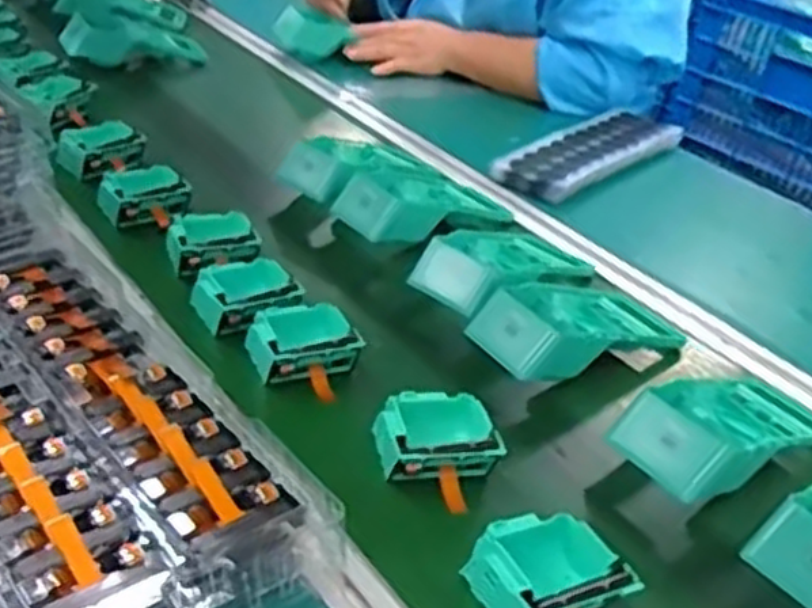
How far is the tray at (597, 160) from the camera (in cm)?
106.2
